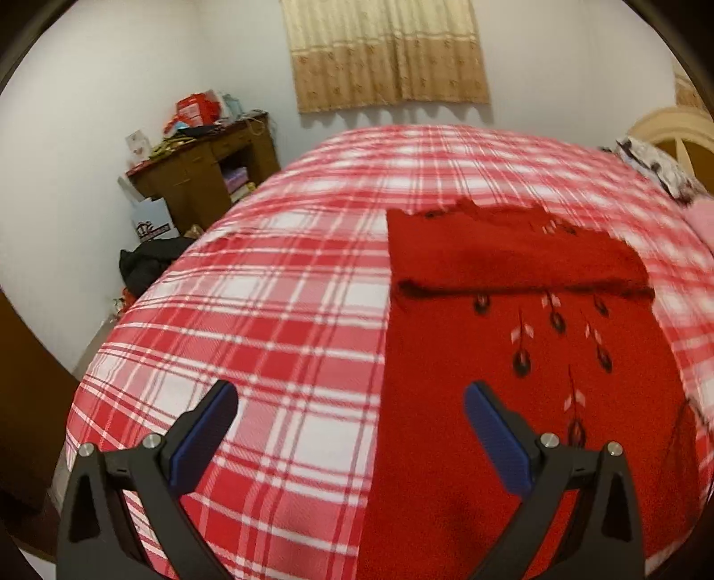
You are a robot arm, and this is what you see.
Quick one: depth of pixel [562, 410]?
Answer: The camera is 16.0cm from pixel [562, 410].
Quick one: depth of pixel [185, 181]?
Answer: The camera is 129.9cm from pixel [185, 181].
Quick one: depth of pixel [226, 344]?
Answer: The camera is 26.8cm from pixel [226, 344].
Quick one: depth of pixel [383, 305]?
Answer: The camera is 28.5cm from pixel [383, 305].
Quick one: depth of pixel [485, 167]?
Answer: The camera is 56.4cm from pixel [485, 167].
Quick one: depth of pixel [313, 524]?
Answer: The camera is 14.5cm from pixel [313, 524].
